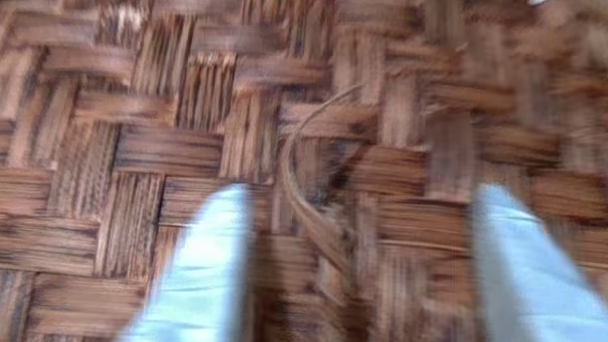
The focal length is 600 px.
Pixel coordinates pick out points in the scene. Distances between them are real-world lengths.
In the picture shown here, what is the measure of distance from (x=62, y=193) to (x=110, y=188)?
0.037ft

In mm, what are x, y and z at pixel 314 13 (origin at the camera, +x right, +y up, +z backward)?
(3, 42, -167)

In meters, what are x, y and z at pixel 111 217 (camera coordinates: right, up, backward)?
(-0.045, -0.011, -0.141)

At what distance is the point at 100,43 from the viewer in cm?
15.9

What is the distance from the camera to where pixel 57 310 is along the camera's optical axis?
13.3 centimetres

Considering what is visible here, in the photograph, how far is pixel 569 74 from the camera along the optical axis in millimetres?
165

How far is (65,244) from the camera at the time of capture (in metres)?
0.138

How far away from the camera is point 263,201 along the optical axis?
0.144 meters

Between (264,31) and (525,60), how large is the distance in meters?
0.072

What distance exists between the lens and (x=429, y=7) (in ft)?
0.555

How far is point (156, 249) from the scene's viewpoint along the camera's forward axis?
0.139 meters

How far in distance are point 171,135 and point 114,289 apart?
0.131 ft

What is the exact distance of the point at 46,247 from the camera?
0.138m
